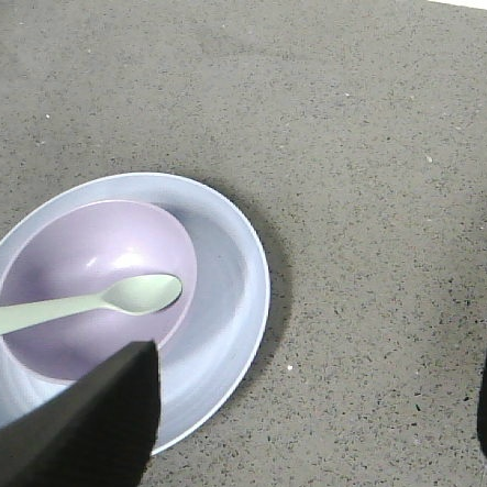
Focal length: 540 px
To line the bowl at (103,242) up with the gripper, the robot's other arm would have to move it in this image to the right.
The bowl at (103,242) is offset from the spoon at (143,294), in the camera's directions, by 3.8 centimeters to the left, 3.9 centimeters up and 2.0 centimeters forward.
